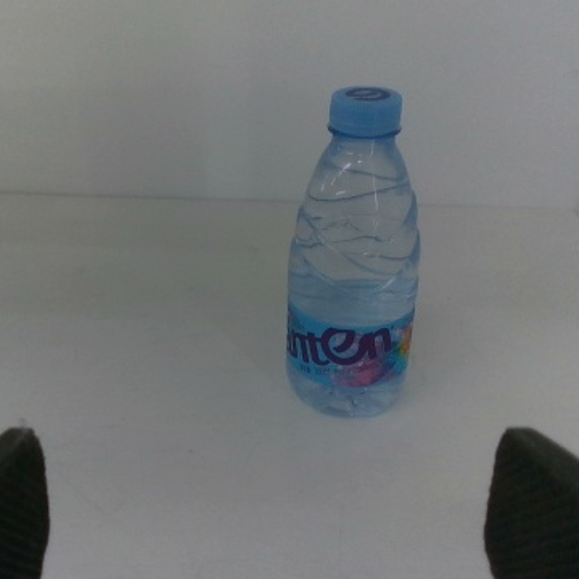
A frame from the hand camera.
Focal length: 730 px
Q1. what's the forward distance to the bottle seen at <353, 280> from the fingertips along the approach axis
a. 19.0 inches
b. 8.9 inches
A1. b

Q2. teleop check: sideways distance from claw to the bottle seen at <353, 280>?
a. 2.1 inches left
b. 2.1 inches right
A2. b

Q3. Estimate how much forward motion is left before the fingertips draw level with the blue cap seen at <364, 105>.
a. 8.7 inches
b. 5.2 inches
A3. a

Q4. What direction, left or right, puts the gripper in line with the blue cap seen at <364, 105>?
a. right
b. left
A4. a

